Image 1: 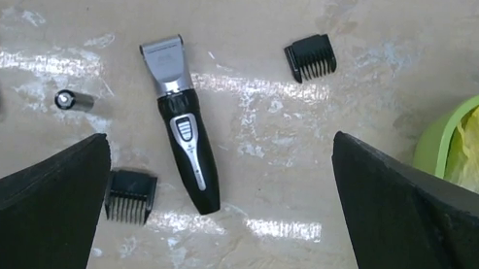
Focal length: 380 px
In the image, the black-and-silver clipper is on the left.
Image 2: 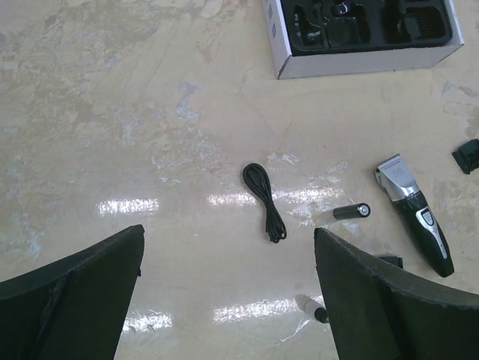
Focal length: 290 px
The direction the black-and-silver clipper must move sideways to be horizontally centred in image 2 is left.
